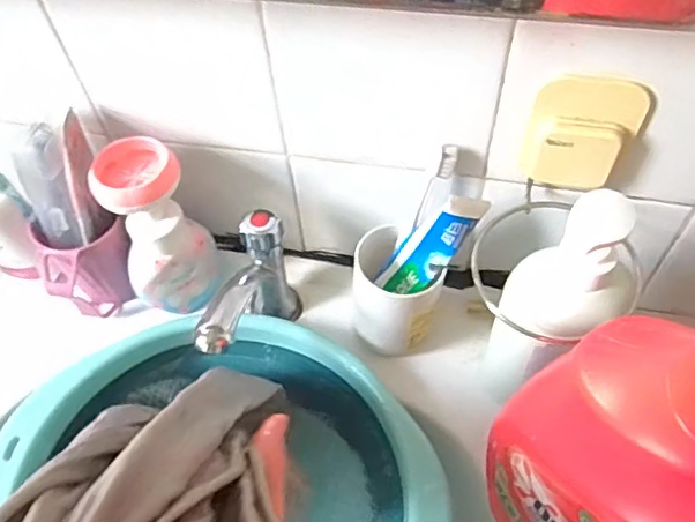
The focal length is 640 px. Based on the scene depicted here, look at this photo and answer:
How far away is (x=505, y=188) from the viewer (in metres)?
0.49

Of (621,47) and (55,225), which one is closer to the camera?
(621,47)

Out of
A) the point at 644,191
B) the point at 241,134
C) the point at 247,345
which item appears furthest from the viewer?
the point at 247,345

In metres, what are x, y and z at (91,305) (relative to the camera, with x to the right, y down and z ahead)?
(-0.238, 0.041, 0.599)

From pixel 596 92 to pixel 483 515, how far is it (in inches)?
12.72

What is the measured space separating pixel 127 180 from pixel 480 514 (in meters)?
0.38

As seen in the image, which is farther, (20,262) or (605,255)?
(20,262)

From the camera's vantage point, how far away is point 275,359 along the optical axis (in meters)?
0.56

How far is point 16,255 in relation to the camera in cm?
57.0

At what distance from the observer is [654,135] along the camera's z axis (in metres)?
0.42

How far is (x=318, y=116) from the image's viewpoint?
1.565 feet

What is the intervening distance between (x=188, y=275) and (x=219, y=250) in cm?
5.1

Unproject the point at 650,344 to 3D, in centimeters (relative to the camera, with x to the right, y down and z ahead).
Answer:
(13.8, 3.8, 29.2)

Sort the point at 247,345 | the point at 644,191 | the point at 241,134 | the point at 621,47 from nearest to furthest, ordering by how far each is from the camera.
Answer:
the point at 621,47, the point at 644,191, the point at 241,134, the point at 247,345

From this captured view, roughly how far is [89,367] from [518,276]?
13.63 inches

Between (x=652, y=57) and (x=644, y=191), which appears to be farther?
(x=644, y=191)

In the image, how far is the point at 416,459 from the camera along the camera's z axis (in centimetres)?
48.8

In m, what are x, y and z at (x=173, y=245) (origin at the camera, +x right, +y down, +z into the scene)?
(-0.144, -0.013, 0.532)

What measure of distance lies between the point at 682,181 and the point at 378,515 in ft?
1.14

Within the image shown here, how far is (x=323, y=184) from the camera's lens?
0.54 m

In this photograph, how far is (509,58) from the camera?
39.5 cm

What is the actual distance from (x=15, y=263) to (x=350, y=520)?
370mm

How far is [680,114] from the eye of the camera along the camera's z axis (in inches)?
15.77
